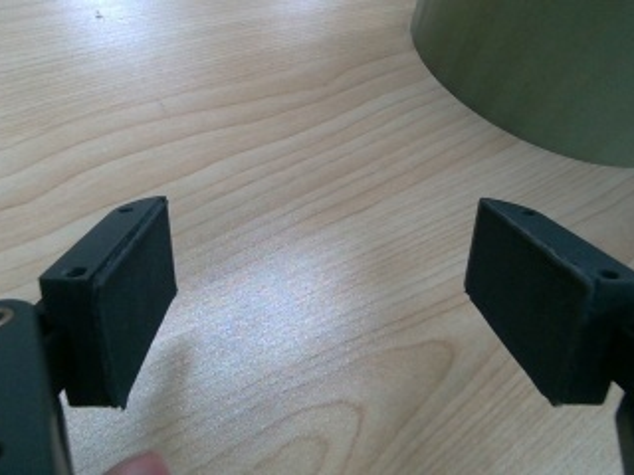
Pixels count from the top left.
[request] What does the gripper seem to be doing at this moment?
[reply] It seems to be held open over the surface with nothing between its jaws.
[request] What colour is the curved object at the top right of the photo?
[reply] It is a dull olive green.
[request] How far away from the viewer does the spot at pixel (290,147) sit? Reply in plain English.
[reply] From the lens, the spot at pixel (290,147) is about 17.3 centimeters away.
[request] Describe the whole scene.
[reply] Two dark gripper jaws are spread apart above a light surface with a wood-grain pattern. Part of a green object with a rounded edge shows in the top right corner, and a small blurry pinkish shape peeks in at the bottom edge. Light reflects softly off the surface.
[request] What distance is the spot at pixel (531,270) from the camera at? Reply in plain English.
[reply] Along the camera's viewing axis, the spot at pixel (531,270) is 8.7 centimeters out.
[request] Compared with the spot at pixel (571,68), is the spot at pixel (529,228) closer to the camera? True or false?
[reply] true
